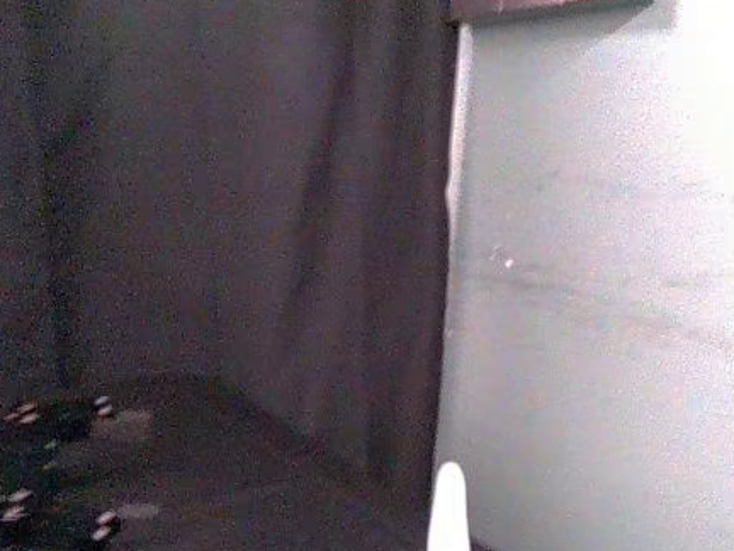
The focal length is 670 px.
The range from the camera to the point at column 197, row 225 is 84.8 cm.
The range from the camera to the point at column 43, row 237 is 77.0 cm.
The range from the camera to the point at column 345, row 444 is 95.5 cm.
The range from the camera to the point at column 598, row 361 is 76.2 cm.
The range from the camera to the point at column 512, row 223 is 85.5 cm.
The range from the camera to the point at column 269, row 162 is 86.1 cm.
